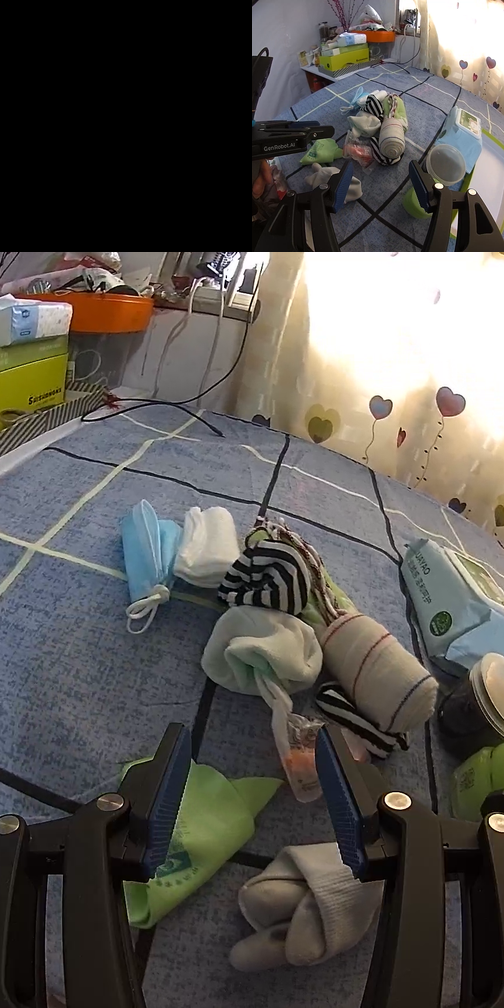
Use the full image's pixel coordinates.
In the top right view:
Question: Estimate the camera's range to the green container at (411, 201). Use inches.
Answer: 4.7 inches

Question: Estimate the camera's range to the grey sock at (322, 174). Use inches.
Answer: 6.1 inches

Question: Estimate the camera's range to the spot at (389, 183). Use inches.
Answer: 7.4 inches

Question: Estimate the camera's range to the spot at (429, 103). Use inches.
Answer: 13.6 inches

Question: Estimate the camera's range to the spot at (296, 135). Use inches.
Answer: 3.8 inches

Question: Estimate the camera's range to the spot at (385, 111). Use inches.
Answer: 11.0 inches

